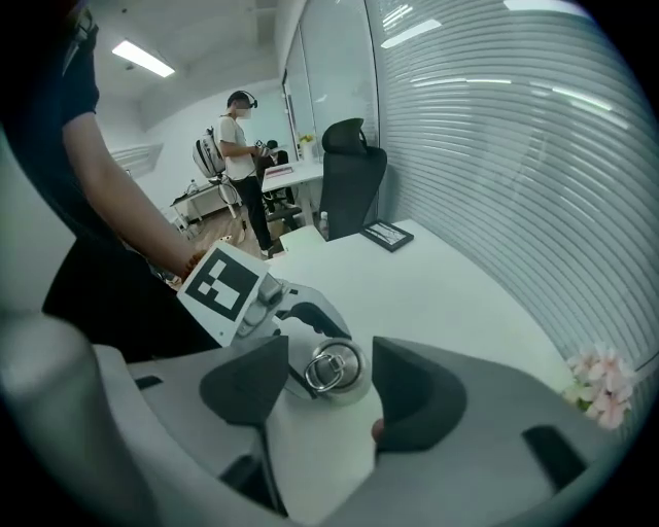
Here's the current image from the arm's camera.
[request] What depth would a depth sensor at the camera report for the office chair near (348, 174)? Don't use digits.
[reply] seventy-one centimetres
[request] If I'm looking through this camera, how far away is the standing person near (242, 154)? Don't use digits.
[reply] one hundred nine centimetres
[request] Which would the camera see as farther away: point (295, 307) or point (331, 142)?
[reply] point (331, 142)
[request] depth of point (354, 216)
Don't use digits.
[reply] seventy-four centimetres
